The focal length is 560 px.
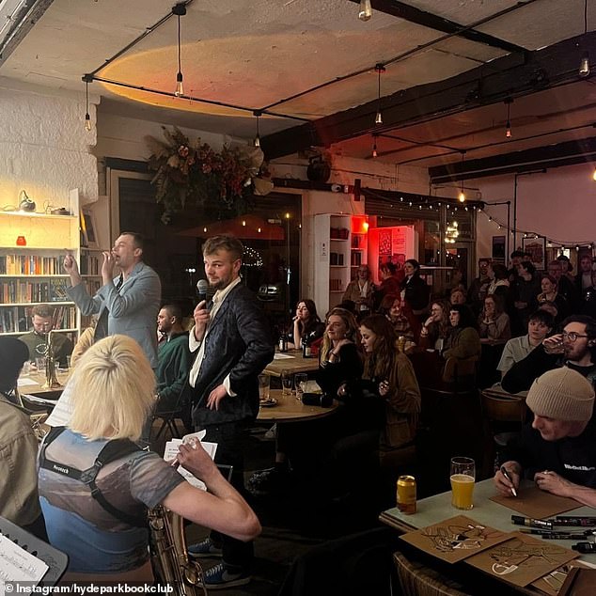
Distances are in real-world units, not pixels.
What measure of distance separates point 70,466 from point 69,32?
3.20 m

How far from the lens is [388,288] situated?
23.4 feet

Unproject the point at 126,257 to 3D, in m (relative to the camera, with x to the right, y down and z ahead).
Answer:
(-0.49, -0.12, 1.61)

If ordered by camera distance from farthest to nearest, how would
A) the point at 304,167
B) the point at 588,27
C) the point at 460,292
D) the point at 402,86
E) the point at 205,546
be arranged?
1. the point at 304,167
2. the point at 460,292
3. the point at 402,86
4. the point at 588,27
5. the point at 205,546

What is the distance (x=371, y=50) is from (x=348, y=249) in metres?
3.65

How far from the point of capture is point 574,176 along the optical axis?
27.2 feet

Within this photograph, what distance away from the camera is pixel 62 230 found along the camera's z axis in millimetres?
2213

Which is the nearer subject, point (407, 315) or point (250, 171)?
point (250, 171)

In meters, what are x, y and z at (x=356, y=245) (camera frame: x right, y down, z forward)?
(0.79, -0.70, 7.62)

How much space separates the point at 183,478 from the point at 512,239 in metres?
8.83

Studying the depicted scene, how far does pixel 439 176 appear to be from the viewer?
8648mm

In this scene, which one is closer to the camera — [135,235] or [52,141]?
[135,235]

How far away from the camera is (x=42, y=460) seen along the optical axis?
124 cm

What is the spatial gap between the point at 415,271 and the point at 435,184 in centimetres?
231

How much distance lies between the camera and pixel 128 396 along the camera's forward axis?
1232 mm

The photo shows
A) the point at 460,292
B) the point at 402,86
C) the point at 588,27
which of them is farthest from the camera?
the point at 460,292

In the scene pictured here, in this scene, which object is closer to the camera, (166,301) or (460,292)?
(166,301)

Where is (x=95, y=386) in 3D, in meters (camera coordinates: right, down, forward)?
(-0.43, 0.19, 1.21)

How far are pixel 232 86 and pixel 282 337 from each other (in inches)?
82.7

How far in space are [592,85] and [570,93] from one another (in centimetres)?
29

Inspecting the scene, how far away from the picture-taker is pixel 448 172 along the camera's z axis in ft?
27.8

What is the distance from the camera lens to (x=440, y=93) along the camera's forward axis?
15.0ft

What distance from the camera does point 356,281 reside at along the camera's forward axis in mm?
7254
